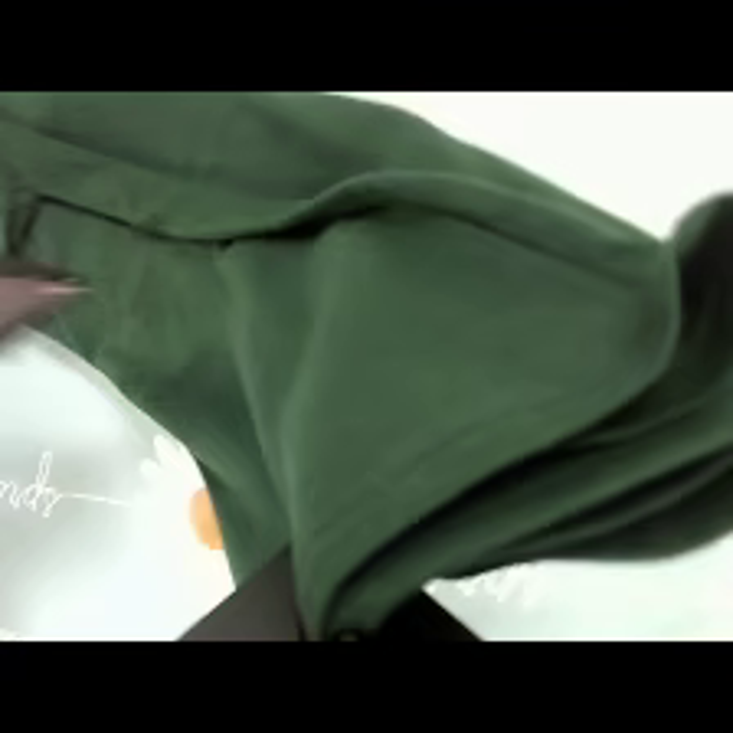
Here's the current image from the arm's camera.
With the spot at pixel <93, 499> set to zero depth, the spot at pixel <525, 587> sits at -12.6 cm.
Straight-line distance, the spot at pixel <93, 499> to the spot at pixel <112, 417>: 6.2 cm.
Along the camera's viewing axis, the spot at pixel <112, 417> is 48.5 cm out.
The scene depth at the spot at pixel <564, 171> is 33.6 cm.
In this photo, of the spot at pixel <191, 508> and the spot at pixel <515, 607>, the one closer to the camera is the spot at pixel <515, 607>.
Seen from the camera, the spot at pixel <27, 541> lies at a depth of 53.9 cm.
